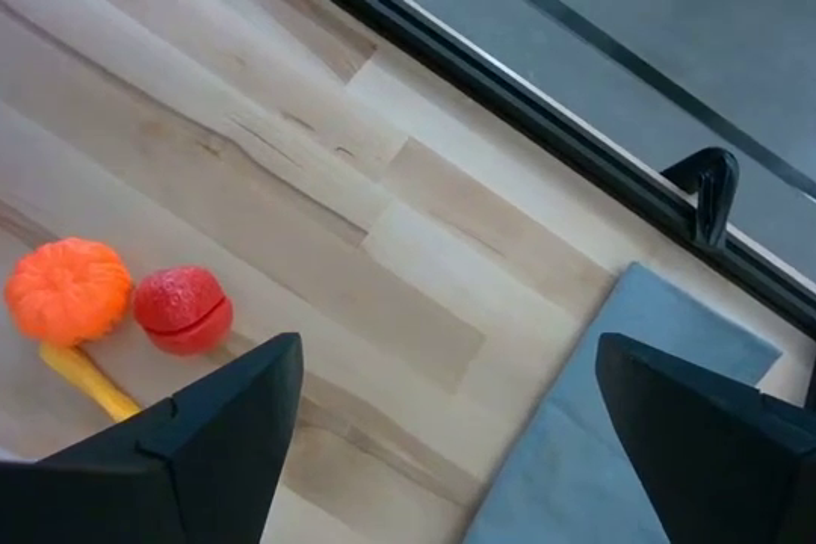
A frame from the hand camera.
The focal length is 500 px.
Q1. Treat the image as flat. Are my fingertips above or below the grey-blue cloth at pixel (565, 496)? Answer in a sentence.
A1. In the image, the fingertips are above the grey-blue cloth at pixel (565, 496).

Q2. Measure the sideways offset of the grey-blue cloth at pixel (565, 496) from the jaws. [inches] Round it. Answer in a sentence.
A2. Laterally, the grey-blue cloth at pixel (565, 496) lies away from the gripper tips by 3 inches right.

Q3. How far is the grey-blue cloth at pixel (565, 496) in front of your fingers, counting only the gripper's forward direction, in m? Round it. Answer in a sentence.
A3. Counting only the direction the gripper points, the grey-blue cloth at pixel (565, 496) is ahead of the jaw tips by 0.13 metres.

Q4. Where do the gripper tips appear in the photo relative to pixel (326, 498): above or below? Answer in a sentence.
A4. In the photo, the gripper tips are above pixel (326, 498).

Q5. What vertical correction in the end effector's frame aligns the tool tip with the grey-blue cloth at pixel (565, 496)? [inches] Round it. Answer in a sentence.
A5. The up/down move of the end effector in its own frame that lines it up with the grey-blue cloth at pixel (565, 496) is 7 inches down.

